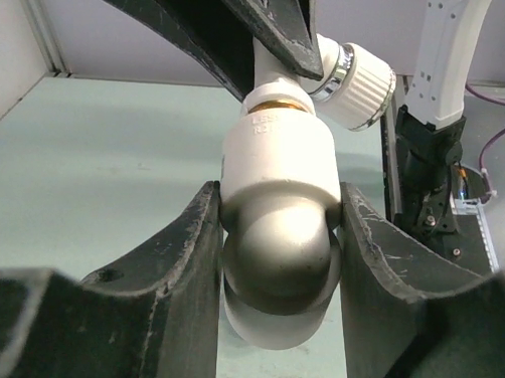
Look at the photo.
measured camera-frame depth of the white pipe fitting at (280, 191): 12cm.
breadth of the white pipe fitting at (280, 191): 3cm.
